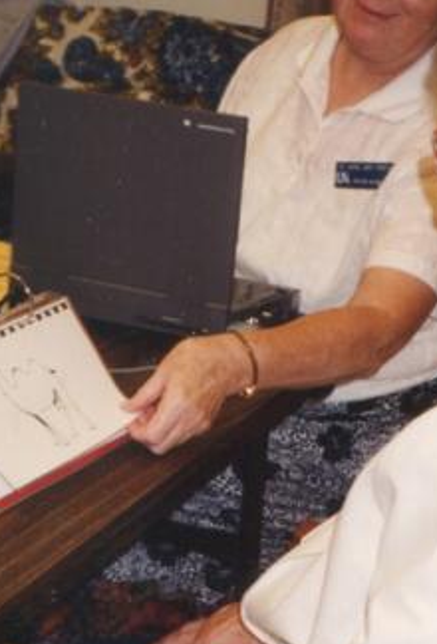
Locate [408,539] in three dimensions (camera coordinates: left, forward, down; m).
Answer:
(-0.15, 0.92, 0.17)

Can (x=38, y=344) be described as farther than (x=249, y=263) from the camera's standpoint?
No

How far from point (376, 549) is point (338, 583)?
0.05 metres

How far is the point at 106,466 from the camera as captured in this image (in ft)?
4.52

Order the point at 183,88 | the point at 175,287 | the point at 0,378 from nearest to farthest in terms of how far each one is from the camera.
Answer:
1. the point at 0,378
2. the point at 175,287
3. the point at 183,88

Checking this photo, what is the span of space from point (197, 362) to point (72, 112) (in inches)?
14.5

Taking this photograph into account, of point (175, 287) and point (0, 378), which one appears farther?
point (175, 287)

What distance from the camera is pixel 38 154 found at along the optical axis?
63.8 inches

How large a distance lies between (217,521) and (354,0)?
34.6 inches

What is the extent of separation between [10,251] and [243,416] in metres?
0.45

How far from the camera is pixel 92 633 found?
199 centimetres

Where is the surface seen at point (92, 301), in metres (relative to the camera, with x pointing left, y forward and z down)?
(0.17, 1.67, -0.03)

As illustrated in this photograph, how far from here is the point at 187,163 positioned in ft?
4.96

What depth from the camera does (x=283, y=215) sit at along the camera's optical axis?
2.05 meters

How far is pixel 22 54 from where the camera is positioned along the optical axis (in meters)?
3.33

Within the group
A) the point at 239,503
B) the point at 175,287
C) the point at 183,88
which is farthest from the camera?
the point at 183,88

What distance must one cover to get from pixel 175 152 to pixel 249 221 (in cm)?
57

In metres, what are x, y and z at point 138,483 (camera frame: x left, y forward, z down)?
(0.09, 1.34, 0.18)

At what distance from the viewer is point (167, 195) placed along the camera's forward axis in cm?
154

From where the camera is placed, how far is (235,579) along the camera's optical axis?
2.01 meters

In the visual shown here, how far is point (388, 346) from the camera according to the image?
1.78 meters

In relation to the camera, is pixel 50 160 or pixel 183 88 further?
pixel 183 88

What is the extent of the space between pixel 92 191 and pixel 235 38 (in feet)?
5.39
